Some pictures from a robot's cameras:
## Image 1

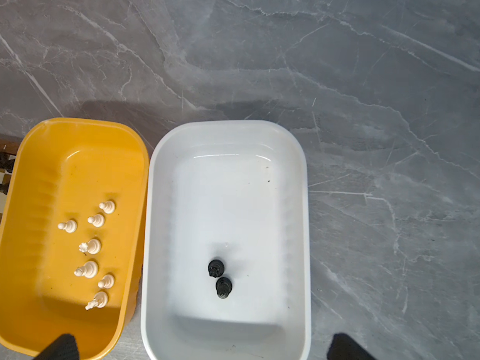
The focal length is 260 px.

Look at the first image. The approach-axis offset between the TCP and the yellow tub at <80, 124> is 25cm.
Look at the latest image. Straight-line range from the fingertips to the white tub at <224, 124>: 22cm.
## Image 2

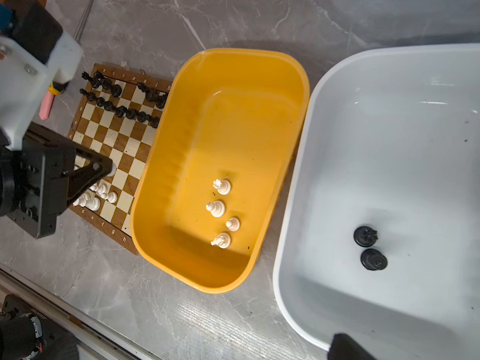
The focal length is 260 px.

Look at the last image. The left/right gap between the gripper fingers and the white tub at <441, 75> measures 21cm right.
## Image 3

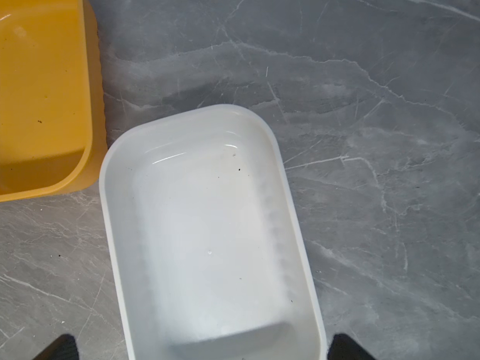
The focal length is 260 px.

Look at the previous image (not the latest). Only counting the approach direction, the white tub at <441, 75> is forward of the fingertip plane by 18cm.
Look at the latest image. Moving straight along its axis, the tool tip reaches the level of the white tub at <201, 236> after 18cm.
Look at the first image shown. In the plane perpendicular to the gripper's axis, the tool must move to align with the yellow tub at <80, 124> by 14cm left and 2cm up.
